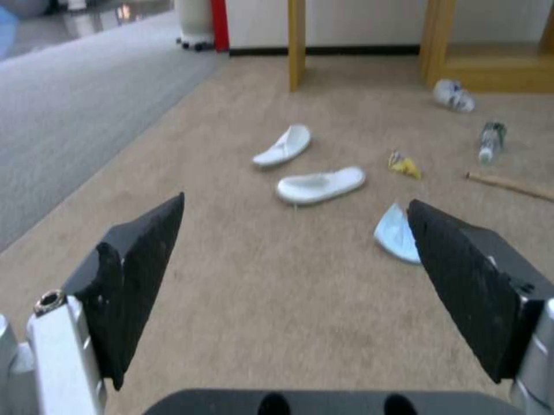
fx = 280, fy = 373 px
Out of the point at [29, 100] and the point at [315, 306], the one further from the camera is the point at [29, 100].
Of the point at [269, 45] and the point at [235, 163], the one nearer the lens is the point at [235, 163].
The point at [269, 45] and the point at [315, 306] sit about 1.685m from each other.
The camera depth at the point at [518, 113] is 1.041m.
